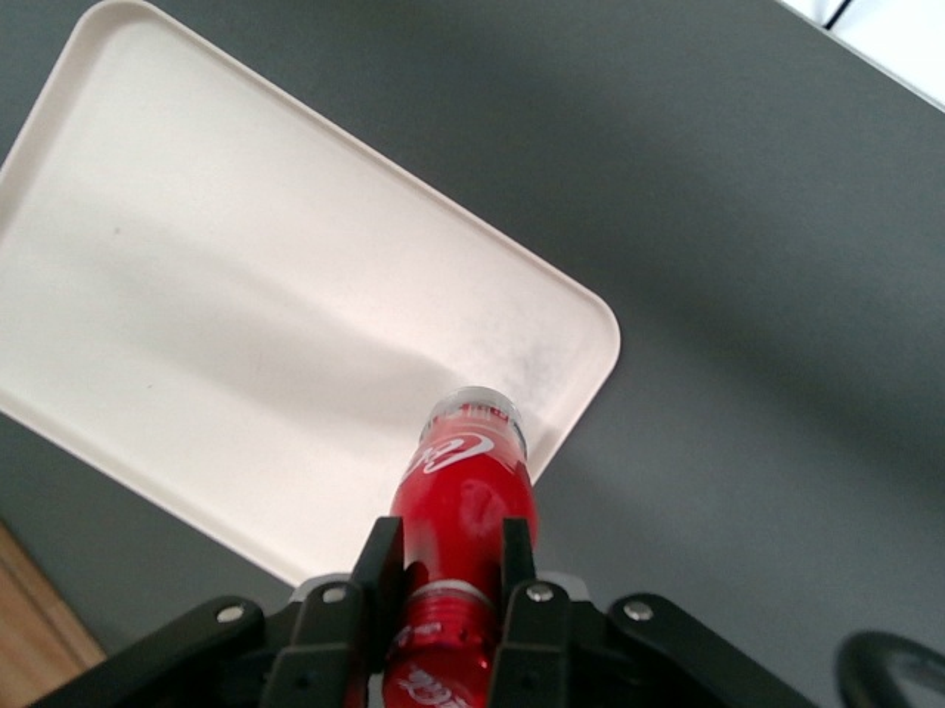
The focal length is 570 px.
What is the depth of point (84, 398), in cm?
36.7
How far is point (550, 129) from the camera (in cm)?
34.7
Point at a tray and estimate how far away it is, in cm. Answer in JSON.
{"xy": [244, 306], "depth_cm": 36.0}
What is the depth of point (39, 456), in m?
0.373
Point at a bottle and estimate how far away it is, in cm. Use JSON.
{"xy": [464, 483], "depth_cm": 17.5}
